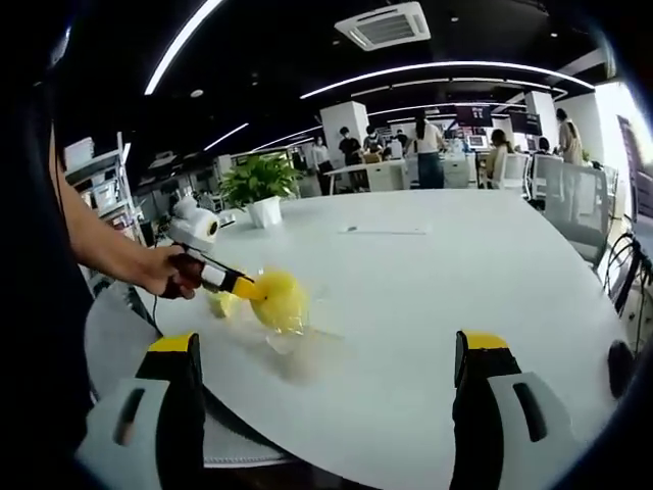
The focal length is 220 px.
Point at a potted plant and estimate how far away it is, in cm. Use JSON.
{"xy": [257, 182], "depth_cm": 84.0}
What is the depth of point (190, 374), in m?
0.07
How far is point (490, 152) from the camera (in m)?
1.77
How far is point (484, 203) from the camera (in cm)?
69.5
